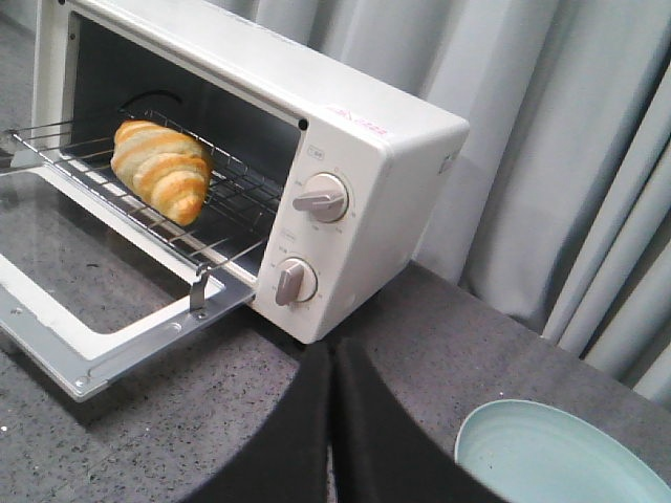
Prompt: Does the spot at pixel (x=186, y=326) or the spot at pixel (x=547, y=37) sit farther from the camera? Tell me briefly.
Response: The spot at pixel (x=547, y=37) is farther.

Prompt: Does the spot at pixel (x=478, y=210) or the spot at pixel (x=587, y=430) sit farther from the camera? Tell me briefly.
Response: The spot at pixel (x=478, y=210) is farther.

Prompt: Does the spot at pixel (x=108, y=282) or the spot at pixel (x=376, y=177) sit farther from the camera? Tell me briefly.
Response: The spot at pixel (x=108, y=282) is farther.

